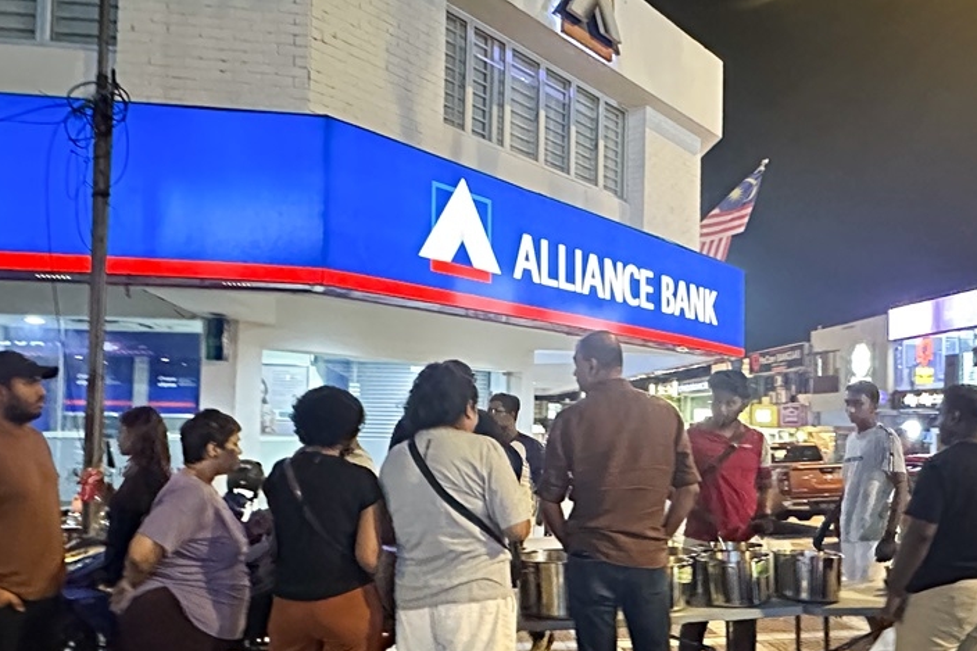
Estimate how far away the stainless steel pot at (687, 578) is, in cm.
472.3
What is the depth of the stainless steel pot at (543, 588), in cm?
451.2
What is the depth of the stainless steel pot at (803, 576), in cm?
475.8
